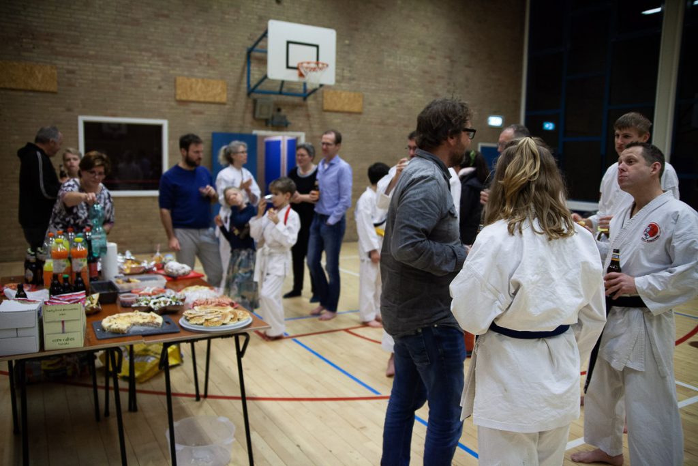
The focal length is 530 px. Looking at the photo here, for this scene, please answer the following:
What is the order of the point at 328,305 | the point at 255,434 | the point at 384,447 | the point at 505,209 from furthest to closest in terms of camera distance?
1. the point at 328,305
2. the point at 255,434
3. the point at 384,447
4. the point at 505,209

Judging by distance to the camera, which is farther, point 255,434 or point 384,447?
point 255,434

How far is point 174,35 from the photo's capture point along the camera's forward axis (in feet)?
30.5

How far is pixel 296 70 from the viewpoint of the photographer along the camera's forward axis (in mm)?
9797

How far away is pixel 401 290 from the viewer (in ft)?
6.82

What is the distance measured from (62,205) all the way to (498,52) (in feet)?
38.2

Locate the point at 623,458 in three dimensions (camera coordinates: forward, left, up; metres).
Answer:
(2.88, -1.50, -1.23)

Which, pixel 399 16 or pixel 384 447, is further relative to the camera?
pixel 399 16

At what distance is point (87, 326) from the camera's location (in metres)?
2.61

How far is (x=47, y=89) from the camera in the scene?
8.41m

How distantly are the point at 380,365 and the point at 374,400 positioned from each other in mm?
672

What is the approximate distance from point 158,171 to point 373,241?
604 cm

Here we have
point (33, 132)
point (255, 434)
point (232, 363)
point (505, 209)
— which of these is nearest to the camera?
point (505, 209)

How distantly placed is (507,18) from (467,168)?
33.3ft

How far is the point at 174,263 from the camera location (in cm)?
391

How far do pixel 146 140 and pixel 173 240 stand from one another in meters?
5.43

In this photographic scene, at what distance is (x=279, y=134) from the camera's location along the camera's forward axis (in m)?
10.4

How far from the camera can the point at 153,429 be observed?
3135mm

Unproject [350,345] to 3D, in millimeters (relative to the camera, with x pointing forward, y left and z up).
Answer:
(4727, -15, -1005)

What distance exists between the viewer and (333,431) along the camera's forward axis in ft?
10.3

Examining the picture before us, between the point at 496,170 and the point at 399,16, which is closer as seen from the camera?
the point at 496,170

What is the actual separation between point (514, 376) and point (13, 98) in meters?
9.09

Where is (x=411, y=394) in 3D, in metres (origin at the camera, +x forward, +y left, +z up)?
(2.20, -0.26, -0.67)
